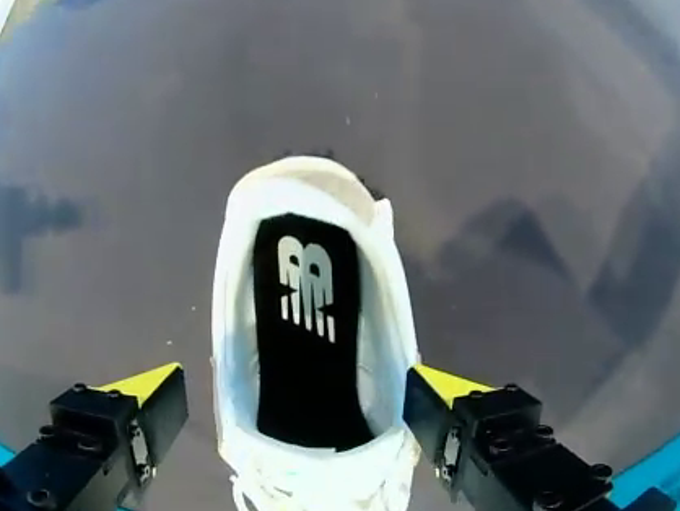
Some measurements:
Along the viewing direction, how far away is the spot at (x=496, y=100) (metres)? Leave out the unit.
0.220

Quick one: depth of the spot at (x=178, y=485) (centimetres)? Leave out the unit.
22.8

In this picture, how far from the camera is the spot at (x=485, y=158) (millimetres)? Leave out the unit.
220

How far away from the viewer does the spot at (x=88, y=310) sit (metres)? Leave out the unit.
0.237

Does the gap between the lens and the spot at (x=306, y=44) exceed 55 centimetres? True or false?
false

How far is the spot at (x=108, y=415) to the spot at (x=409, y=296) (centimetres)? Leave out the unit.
18.8

